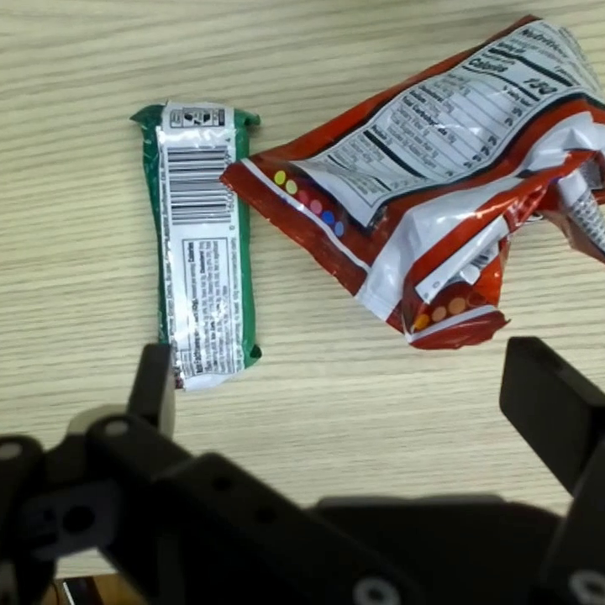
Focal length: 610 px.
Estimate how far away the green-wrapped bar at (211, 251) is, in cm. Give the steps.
Real span ~ 12.2 cm
Edge pixels: (193, 104), (227, 379)
Span in pixels = sqrt((227 - 193)**2 + (379 - 104)**2) = 277 px
Distance = focal length * real span / span in pixels = 610 * 12.2 / 277 = 26.9 cm
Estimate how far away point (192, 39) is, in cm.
26.3
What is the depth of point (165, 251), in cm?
25.9
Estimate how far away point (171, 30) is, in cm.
26.2
